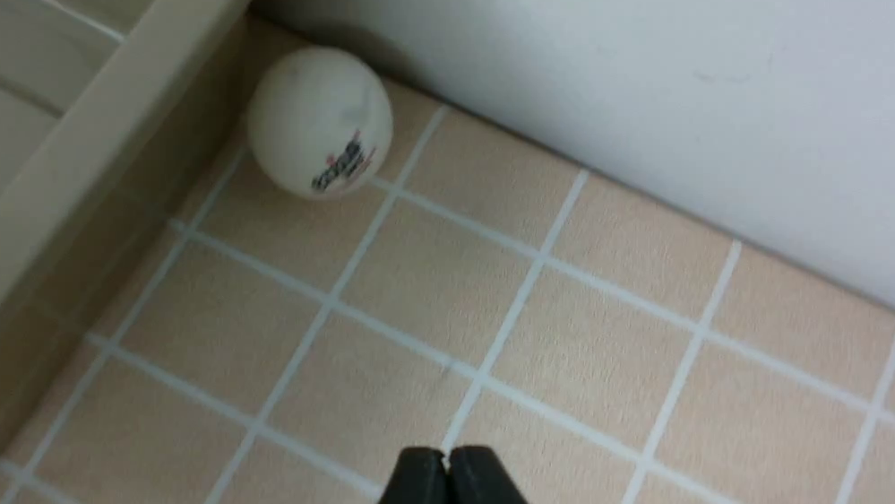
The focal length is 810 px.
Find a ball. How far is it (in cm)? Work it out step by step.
Pixel: (320, 121)
Endpoints: (287, 190), (354, 56)
Size in pixels = √((354 - 287)² + (190 - 56)²) = 150 px
True size ≈ 4.0 cm
Depth = focal length × true size / size in pixels = 810 × 4.0 / 150 = 21.6 cm
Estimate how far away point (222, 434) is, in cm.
21.2
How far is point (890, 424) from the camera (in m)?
0.210
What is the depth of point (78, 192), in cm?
13.7
